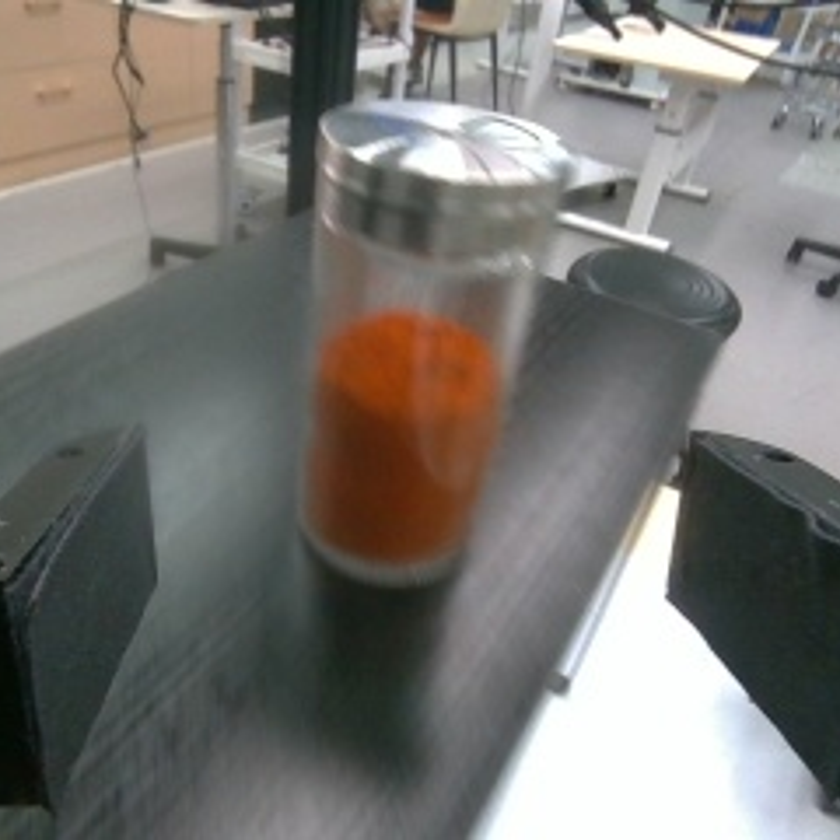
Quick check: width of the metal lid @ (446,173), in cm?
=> Side to side, the width of the metal lid @ (446,173) is about 4.3 cm.
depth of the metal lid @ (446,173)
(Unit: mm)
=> The camera sees the metal lid @ (446,173) at a depth of 131 mm.
